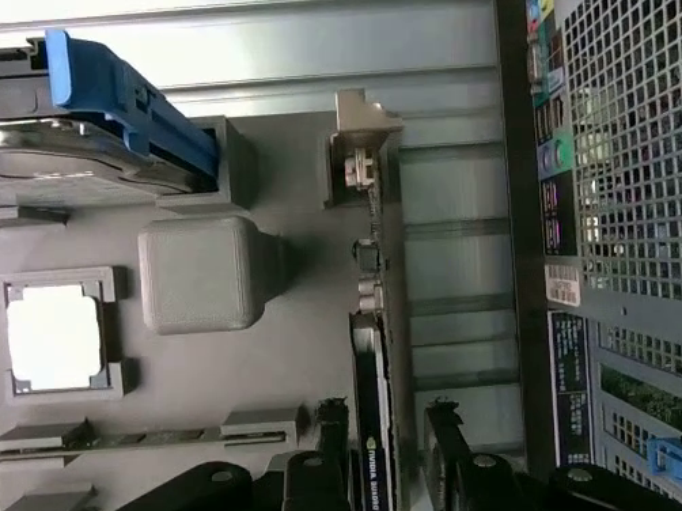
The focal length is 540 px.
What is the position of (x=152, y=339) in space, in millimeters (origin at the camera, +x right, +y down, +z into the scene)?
(-95, 42, 272)

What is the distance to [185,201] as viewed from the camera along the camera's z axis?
233 millimetres

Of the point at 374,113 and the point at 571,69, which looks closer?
the point at 374,113

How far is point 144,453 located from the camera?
0.272 m

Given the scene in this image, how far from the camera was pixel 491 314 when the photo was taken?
277mm

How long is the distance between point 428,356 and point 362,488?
0.093 metres

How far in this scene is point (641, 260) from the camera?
17.3 centimetres

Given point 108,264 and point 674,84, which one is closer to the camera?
point 674,84

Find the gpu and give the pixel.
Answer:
(375, 381)

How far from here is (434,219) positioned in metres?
0.278

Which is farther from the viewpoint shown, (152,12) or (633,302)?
(152,12)

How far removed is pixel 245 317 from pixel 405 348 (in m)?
0.157

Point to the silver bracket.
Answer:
[362, 150]

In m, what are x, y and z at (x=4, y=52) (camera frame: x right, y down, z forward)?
(-0.077, -0.046, 0.124)

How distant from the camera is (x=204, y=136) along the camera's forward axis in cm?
21.9

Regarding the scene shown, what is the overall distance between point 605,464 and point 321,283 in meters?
0.163

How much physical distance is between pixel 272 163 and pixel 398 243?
7.6 cm

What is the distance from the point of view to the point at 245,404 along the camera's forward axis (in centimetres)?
27.2

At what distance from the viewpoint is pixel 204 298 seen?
13.2cm
